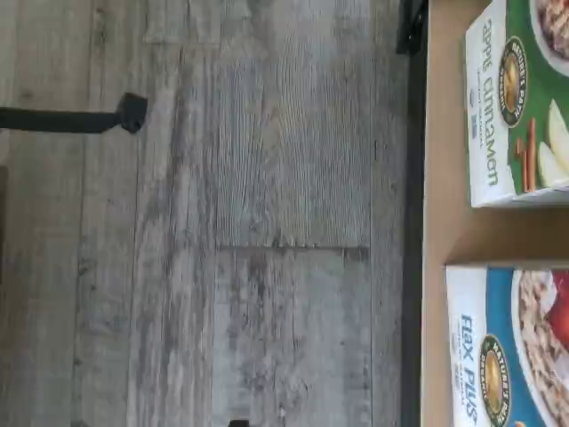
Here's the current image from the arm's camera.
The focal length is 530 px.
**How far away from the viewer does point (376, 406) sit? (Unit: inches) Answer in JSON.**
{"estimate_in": 18}

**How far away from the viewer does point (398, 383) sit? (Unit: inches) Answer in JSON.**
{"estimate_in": 18}

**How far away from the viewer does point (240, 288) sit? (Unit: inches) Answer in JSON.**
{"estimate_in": 18}

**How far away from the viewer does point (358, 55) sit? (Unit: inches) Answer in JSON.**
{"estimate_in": 19}

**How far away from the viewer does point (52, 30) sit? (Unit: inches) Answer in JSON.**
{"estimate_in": 19}

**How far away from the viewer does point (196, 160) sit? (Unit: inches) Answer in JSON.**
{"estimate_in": 19}

